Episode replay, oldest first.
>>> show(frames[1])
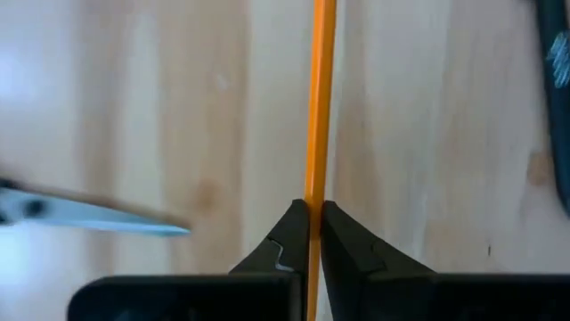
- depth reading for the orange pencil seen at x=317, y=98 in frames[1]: 3.7 inches
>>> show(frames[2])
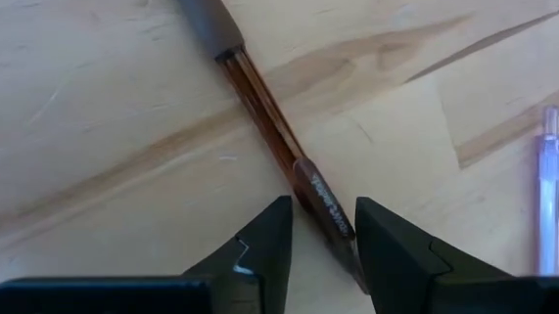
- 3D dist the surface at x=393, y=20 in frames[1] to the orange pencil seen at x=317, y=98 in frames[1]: 2.6 inches
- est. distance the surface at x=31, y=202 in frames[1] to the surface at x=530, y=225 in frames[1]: 9.8 inches
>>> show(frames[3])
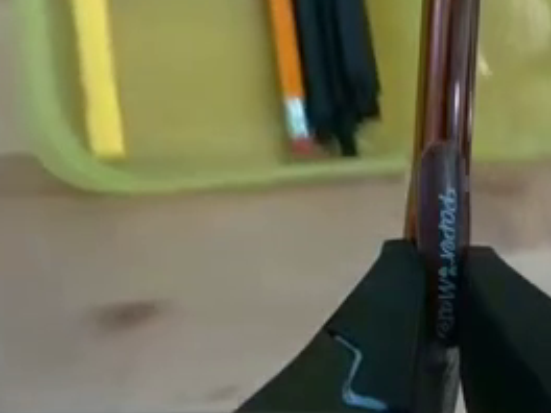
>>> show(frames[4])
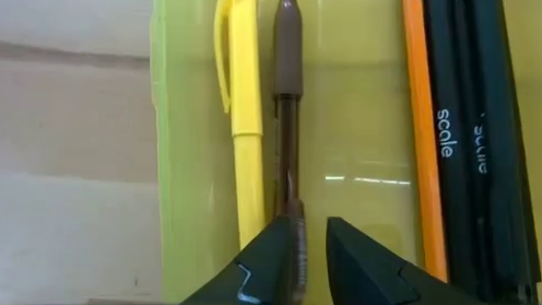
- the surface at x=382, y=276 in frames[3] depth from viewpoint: 3.6 inches
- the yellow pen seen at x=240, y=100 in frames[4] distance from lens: 5.1 inches
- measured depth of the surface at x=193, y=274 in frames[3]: 8.7 inches
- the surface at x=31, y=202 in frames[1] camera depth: 5.8 inches
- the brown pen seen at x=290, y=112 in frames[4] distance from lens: 5.2 inches
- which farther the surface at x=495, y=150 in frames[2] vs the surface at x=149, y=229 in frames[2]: The surface at x=495, y=150 in frames[2]
